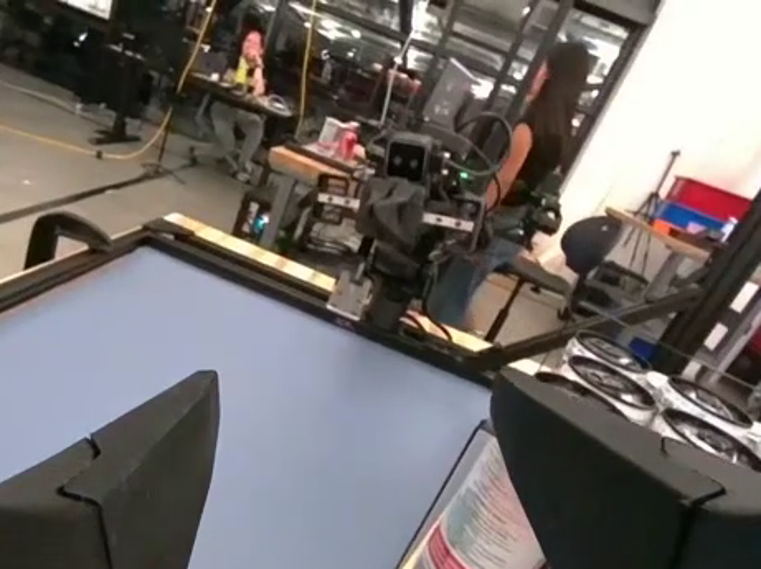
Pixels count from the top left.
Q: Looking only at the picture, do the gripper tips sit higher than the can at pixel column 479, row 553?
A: yes
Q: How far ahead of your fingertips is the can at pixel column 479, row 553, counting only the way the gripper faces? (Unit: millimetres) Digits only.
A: 132
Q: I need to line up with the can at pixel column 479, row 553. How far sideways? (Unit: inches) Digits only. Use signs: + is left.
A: -3.3
